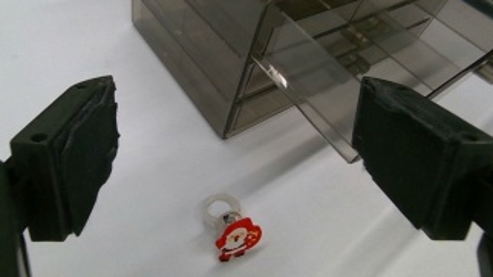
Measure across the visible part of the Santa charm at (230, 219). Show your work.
True span: about 3.0 cm
Opposite edges: (222, 195), (243, 253)
Apparent span = sqrt((243 - 222)^2 + (253 - 195)^2) = 62 px
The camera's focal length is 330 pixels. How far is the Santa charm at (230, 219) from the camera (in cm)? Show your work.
Depth = focal length * true span / apparent span = 330 * 3.0 / 62 = 16.0 cm
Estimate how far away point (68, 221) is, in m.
0.072
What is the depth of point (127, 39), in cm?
26.3
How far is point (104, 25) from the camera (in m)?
0.270
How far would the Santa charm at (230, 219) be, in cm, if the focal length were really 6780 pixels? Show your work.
Depth = focal length * true span / apparent span = 6780 * 3.0 / 62 = 328.1 cm
